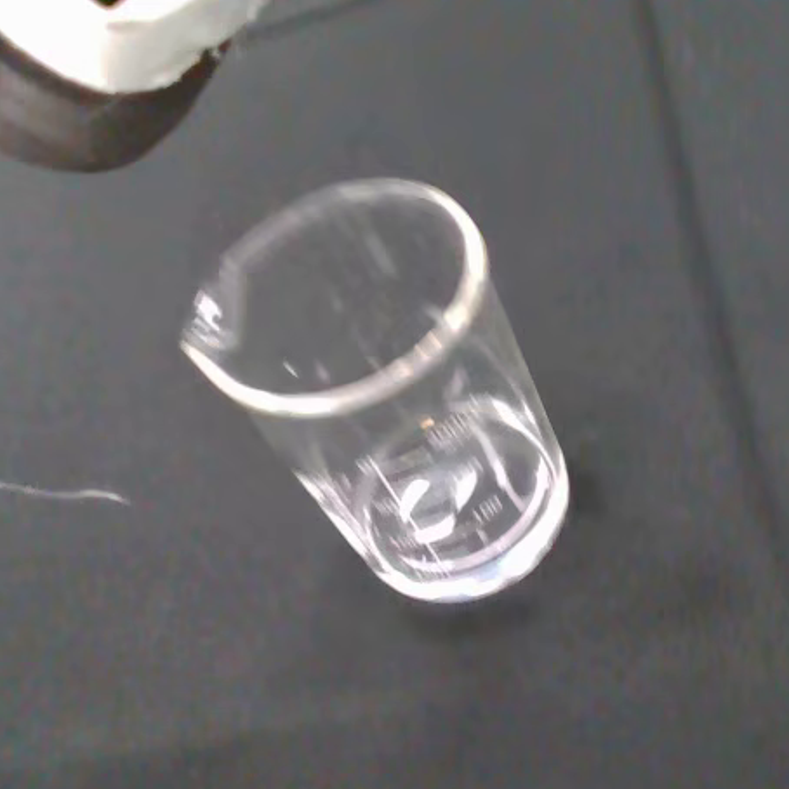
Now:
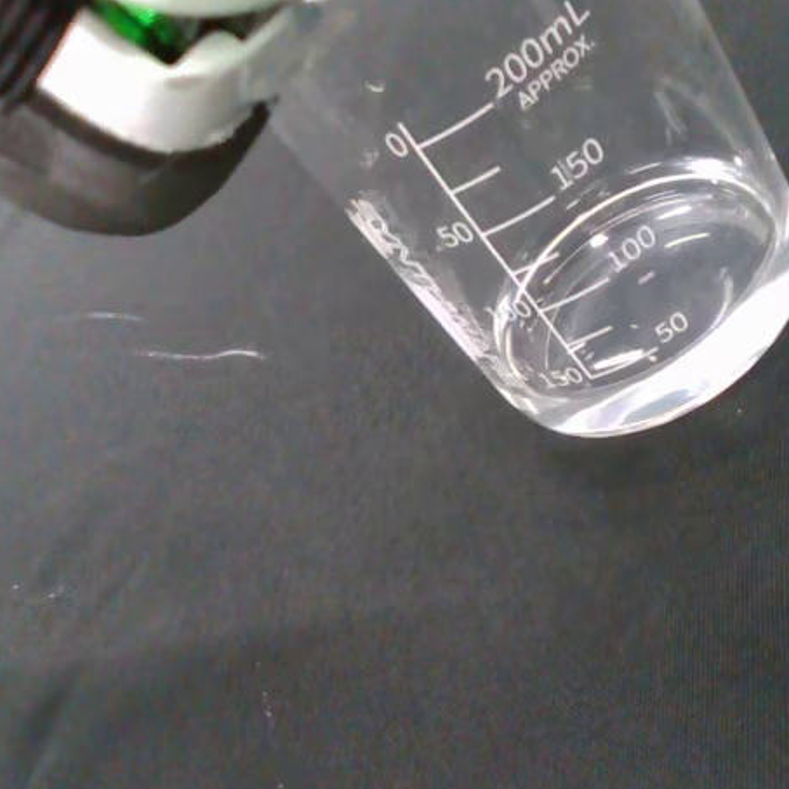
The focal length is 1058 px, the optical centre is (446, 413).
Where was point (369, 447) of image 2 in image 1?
[252, 593]
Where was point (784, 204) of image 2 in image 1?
[554, 451]
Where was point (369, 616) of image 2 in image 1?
[281, 730]
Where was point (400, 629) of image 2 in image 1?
[310, 740]
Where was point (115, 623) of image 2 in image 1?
[35, 737]
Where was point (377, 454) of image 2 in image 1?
[261, 599]
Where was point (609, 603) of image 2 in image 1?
[462, 720]
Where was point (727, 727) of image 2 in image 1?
out of view
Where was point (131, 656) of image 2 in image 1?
[61, 765]
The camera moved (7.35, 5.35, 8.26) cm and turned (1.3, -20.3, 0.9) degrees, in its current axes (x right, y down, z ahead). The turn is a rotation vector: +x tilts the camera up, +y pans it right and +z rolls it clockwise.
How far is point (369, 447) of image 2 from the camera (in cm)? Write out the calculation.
Same point in image 1: (252, 593)
Lens distortion: small
With the camera's turn undone = (252, 593) rotated by (-1.3, 20.3, -0.9) degrees = (634, 618)
Disparity in x = 634 − 369 = 265 px
Pixels from centre = 634 − 446 = 188 px
Depth = (focal length × move right − pixels from centre × move ahead) / disparity = (1058 × 7.35 − 188 × 8.26) / 265 = (7776.3 − 1552.88) / 265 = 6223.42 / 265 = 23.5 cm
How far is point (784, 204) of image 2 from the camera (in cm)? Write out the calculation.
Same point in image 1: (554, 451)
Lens distortion: small
With the camera's turn undone = (554, 451) rotated by (-1.3, 20.3, -0.9) degrees = (966, 476)
Disparity in y = 476 − 204 = 272 px
Pixels from centre = 476 − 413 = 63 px
Depth = (focal length × move down − pixels from centre × move ahead) / disparity = (1058 × 5.35 − 63 × 8.26) / 272 = (5660.3 − 520.38) / 272 = 5139.92 / 272 = 18.9 cm
